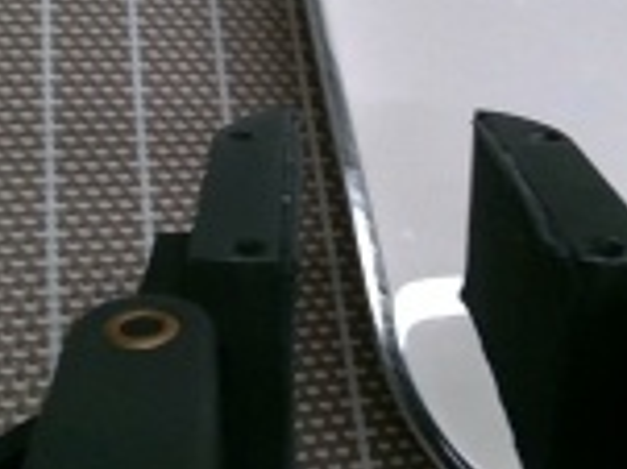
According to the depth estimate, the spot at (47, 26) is 0.132 m from the camera.
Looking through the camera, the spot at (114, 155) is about 0.127 m away.
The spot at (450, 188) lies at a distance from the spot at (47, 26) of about 0.065 m.
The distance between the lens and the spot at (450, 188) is 0.136 m.
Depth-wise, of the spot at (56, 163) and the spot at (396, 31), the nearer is the spot at (56, 163).
